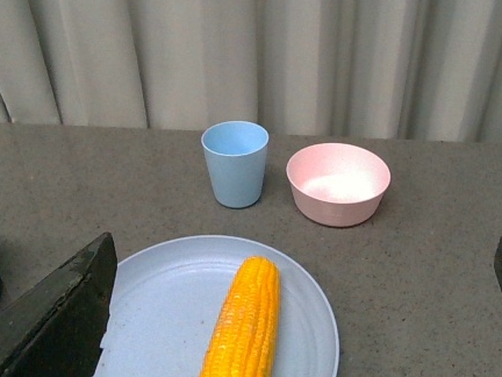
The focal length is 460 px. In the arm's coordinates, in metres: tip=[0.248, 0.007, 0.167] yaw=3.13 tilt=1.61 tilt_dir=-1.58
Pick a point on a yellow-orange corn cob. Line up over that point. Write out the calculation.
Yellow-orange corn cob: at (241, 333)
Where the gripper would land: below the image
Gap right in the image: about -0.028 m
Gap up in the image: about 0.161 m
Image right, in the arm's axes = (cos(yaw), sin(yaw)) = (cos(3.13), sin(3.13)) = (-1.000, 0.012)
Image up, in the arm's axes = (-sin(yaw), cos(yaw)) = (-0.012, -1.000)
Move = gap right * image right + gap up * image up = -0.028 * (-1.000, 0.012) + 0.161 * (-0.012, -1.000) = (0.026, -0.161) m
Goal = tip + move = (0.248, 0.007) + (0.026, -0.161) = (0.274, -0.154) m
Distance to move = sqrt(0.026^2 + (-0.161)^2) = 0.163 m
Lined up already (within 0.02 m)? 0.163 >= 0.02, so no
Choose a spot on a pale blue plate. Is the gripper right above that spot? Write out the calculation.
Pale blue plate: at (148, 321)
Where the gripper would land: below the image
Gap right in the image: about -0.114 m
Gap up in the image: about 0.210 m
Image right, in the arm's axes = (cos(yaw), sin(yaw)) = (cos(3.13), sin(3.13)) = (-1.000, 0.012)
Image up, in the arm's axes = (-sin(yaw), cos(yaw)) = (-0.012, -1.000)
Move = gap right * image right + gap up * image up = -0.114 * (-1.000, 0.012) + 0.210 * (-0.012, -1.000) = (0.111, -0.211) m
Goal = tip + move = (0.248, 0.007) + (0.111, -0.211) = (0.359, -0.204) m
Distance to move = sqrt(0.111^2 + (-0.211)^2) = 0.238 m
Lined up (within 0.02 m)? 0.238 >= 0.02, so no
